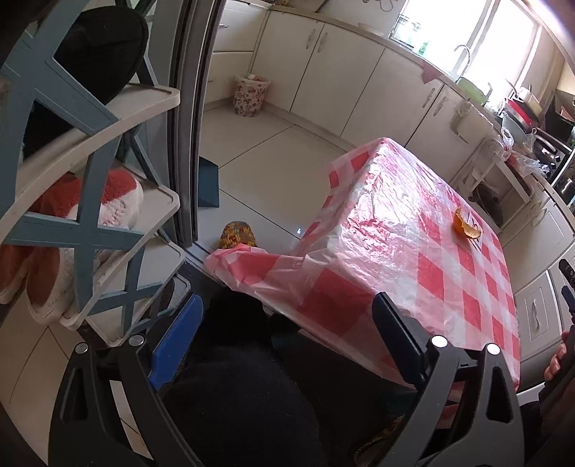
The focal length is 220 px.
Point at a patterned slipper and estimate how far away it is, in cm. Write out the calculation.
Position in the image: (236, 232)
Endpoints: (220, 236), (252, 233)
Apparent size = √((252 − 220)² + (236 − 233)²) = 32 px
Real size ≈ 9.2 cm
Distance = focal length × real size / apparent size = 220 × 9.2 / 32 = 63.2 cm
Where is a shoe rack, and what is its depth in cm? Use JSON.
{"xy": [114, 295], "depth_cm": 22.6}
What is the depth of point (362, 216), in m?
0.255
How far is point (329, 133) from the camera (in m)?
1.289
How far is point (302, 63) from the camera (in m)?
1.035
